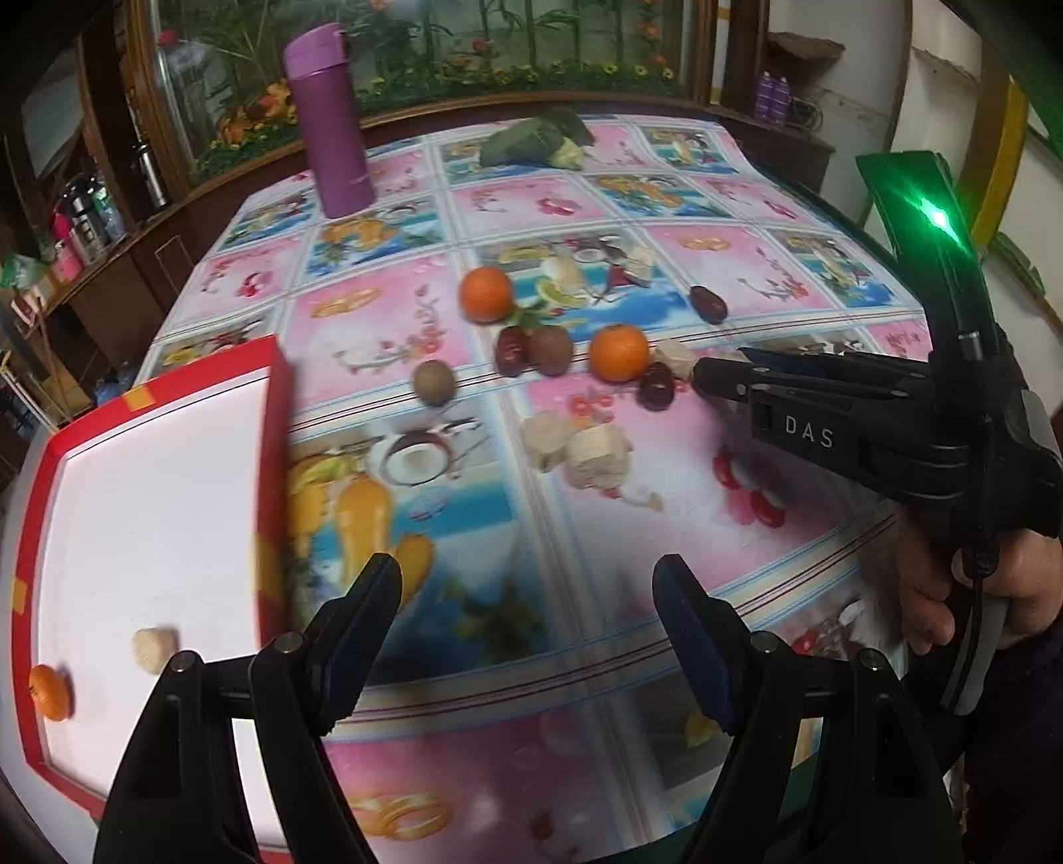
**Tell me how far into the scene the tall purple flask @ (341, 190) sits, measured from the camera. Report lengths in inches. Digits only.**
13.2

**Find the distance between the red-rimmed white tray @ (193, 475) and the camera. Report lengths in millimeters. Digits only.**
175

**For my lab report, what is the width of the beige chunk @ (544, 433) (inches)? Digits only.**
0.9

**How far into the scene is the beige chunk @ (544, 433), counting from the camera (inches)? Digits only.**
6.9

